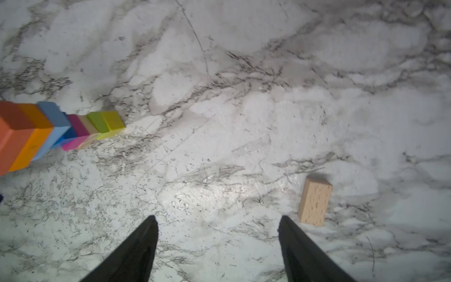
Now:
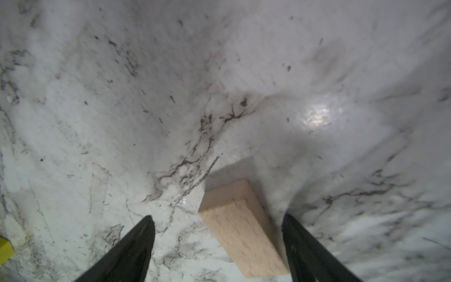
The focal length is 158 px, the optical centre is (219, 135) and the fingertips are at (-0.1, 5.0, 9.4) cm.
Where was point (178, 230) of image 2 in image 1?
[274, 187]
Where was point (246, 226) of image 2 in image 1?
[323, 197]
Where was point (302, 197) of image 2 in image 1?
[340, 200]
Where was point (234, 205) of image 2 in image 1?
[327, 186]
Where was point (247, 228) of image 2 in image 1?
[323, 198]
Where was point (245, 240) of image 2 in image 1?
[318, 203]
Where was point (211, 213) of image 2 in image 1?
[316, 184]
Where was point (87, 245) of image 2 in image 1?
[201, 166]
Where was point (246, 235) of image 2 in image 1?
[320, 201]
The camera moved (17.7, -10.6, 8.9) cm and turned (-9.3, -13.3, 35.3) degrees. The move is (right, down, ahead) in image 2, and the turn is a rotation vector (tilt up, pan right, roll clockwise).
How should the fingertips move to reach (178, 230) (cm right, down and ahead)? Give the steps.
In image 1: (274, 187)
Lens distortion: small
Without the rotation = (274, 187) rotated by (9.3, 13.3, -35.3) degrees = (331, 109)
Disparity in x = 331 - 178 = 153 px
Pixels from centre = 331 - 219 = 112 px
Depth = (focal length * move right - pixels from centre * move ahead) / disparity = (158 * 17.7 - 112 * 8.9) / 153 = (2796.6 - 996.8) / 153 = 1799.8 / 153 = 11.8 cm
Right of the camera ~ -3.1 cm
Down from the camera ~ 6.7 cm
Offset = (right, down, depth) - fingertips = (-3.1, 6.7, 11.8) - (-0.1, 5.0, 9.4) = (-3.0, 1.7, 2.4) cm
If I closed now, would that point be between the fingertips? no
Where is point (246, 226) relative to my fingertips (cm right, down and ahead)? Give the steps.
In image 1: (323, 197)
Lens distortion: small
Without the rotation = (323, 197) rotated by (9.3, 13.3, -35.3) degrees = (396, 84)
Disparity in x = 396 - 246 = 150 px
Pixels from centre = 396 - 219 = 177 px
Depth = (focal length * move right - pixels from centre * move ahead) / disparity = (158 * 17.7 - 177 * 8.9) / 150 = (2796.6 - 1575.3) / 150 = 1221.3 / 150 = 8.1 cm
Right of the camera ~ 1.4 cm
Down from the camera ~ 4.4 cm
Offset = (right, down, depth) - fingertips = (1.4, 4.4, 8.1) - (-0.1, 5.0, 9.4) = (1.5, -0.6, -1.3) cm
If I closed now, would that point be between the fingertips? maybe
